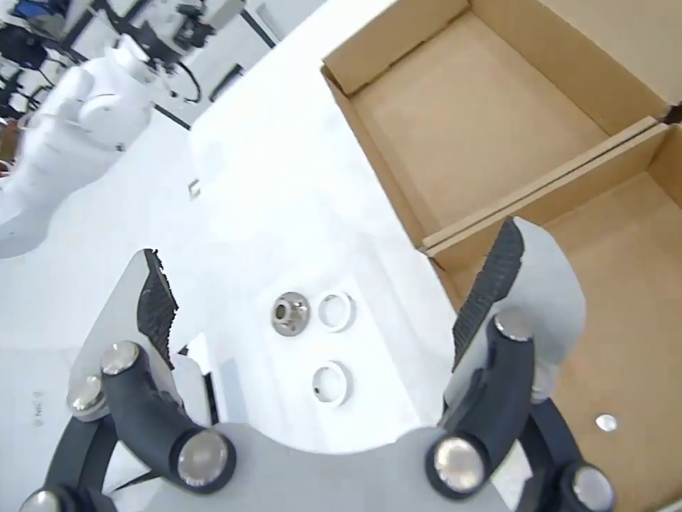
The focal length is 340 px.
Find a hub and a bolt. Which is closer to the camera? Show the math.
Hub: pixel (290, 312), depth ≈ 41.5 cm
Bolt: pixel (674, 506), depth ≈ 20.4 cm
Comparison: 20.4 < 41.5
Closer to the camera: bolt
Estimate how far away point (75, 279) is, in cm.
222.6
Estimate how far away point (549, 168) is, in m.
0.329
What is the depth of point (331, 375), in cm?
38.6
